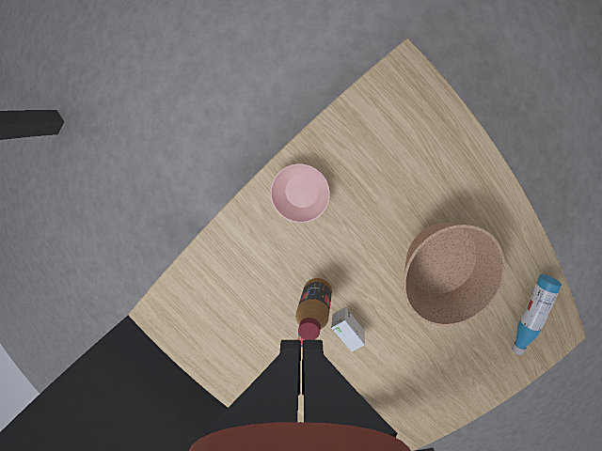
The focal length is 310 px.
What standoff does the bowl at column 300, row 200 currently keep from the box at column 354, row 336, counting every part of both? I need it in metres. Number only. 0.168
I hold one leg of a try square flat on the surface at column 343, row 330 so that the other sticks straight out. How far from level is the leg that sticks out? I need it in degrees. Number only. 90
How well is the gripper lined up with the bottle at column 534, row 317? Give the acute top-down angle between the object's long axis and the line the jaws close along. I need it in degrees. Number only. 82
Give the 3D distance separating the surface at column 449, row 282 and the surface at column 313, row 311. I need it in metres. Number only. 0.239
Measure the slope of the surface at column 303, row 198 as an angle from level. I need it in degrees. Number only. 0
